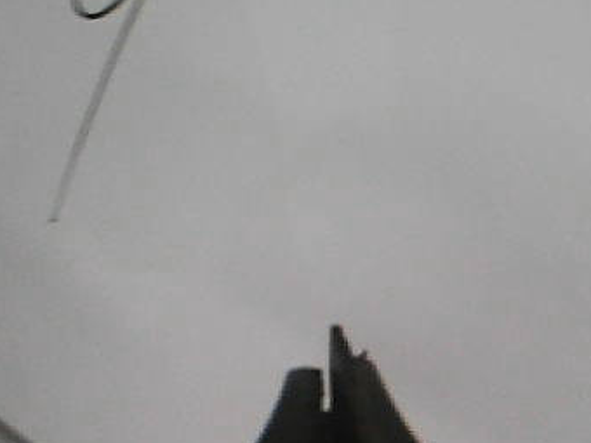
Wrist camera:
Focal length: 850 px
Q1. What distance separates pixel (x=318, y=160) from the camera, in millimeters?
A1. around 368 millimeters

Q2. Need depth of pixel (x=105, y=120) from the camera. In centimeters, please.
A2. around 41.3 centimeters

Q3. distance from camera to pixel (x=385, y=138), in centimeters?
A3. around 35.5 centimeters

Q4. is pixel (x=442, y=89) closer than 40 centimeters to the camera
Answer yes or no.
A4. yes

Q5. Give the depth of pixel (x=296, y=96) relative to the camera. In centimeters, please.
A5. around 37.2 centimeters

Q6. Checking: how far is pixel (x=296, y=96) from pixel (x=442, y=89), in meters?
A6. around 0.066 meters

